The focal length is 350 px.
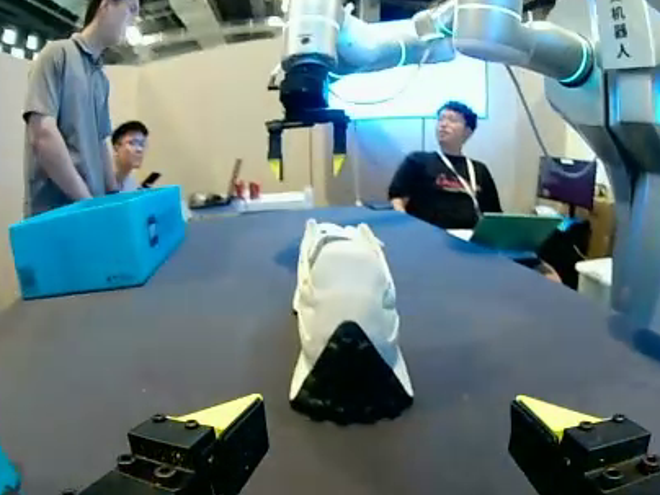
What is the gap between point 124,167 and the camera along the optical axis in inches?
60.27

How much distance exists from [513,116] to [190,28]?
4.496m

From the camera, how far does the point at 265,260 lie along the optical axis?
0.628 m

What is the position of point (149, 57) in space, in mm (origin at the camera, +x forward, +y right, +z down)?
(4163, -2865, -2859)

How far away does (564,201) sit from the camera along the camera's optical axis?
219.5cm

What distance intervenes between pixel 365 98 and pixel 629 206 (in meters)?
1.763

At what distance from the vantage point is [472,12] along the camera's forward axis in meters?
0.457

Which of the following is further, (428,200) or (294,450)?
(428,200)

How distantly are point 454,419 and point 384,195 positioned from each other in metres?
2.206

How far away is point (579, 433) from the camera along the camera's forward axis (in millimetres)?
55

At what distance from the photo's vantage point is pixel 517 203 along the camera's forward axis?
2.513 meters

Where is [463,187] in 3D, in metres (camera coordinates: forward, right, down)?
(1.569, 0.635, -0.301)

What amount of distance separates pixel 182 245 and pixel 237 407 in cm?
75.8

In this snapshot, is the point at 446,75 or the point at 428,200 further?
the point at 446,75

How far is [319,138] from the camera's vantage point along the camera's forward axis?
2437 mm

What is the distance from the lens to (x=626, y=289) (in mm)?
544

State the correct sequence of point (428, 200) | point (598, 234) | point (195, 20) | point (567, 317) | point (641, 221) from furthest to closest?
point (195, 20) > point (598, 234) > point (428, 200) > point (641, 221) > point (567, 317)

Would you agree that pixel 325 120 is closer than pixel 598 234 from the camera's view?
Yes

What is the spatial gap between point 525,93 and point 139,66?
3199mm

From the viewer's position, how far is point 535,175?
2.488 m

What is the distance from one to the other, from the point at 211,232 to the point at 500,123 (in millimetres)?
2360

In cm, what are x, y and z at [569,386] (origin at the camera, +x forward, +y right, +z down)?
(22.0, 19.6, 11.6)

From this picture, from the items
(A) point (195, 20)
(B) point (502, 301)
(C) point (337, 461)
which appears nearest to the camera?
(C) point (337, 461)
